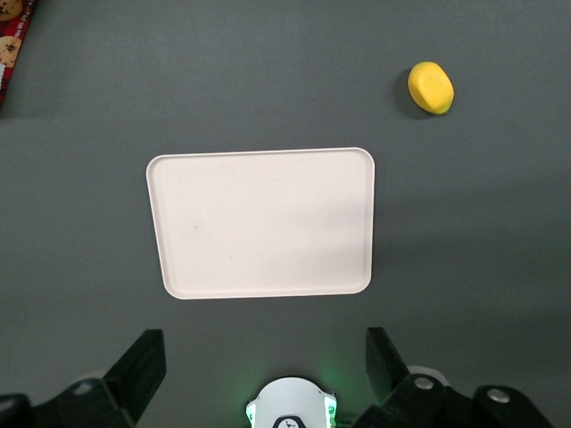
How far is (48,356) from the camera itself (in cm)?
68.9

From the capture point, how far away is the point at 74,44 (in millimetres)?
527

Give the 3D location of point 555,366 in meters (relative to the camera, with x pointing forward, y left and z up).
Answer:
(0.665, -0.516, -0.284)

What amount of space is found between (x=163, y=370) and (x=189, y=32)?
1.702ft

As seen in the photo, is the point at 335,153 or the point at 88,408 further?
the point at 335,153

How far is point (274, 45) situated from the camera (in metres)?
0.53

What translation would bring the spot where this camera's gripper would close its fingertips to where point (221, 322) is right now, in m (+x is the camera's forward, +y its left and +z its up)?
(0.503, 0.116, -0.148)

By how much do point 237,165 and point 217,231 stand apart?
0.409 feet

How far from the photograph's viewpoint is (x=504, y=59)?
51.8cm

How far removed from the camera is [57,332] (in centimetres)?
67.2

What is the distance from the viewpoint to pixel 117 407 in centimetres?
9.2

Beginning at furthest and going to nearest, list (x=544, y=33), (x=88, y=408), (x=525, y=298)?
(x=525, y=298) → (x=544, y=33) → (x=88, y=408)

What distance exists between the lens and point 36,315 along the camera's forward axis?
662 mm

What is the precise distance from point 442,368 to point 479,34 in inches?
23.28

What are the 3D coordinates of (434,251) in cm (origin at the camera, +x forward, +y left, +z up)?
(60.8, -25.9, -5.7)

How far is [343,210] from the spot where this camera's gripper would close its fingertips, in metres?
0.45

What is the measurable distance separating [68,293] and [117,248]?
0.14m

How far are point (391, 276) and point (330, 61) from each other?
378 millimetres

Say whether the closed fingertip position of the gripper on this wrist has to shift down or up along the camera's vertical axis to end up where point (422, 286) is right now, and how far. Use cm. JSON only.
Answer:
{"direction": "down", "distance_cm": 7.1}

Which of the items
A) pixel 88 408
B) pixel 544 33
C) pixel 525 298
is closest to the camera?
pixel 88 408

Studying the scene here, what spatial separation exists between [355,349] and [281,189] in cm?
34.5

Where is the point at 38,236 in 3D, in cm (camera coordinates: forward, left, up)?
(61.7, 44.8, -3.2)

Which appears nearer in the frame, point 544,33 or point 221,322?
point 544,33

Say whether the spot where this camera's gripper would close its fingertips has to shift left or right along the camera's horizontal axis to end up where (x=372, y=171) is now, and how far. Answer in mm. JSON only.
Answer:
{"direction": "right", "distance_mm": 152}

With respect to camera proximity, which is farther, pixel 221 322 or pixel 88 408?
pixel 221 322

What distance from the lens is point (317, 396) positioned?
727 mm

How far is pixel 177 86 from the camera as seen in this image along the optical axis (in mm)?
544
